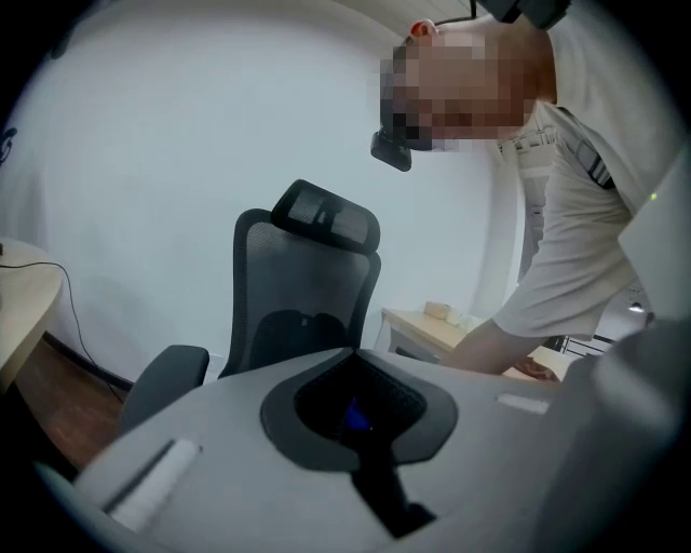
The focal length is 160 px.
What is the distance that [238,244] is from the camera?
323 millimetres
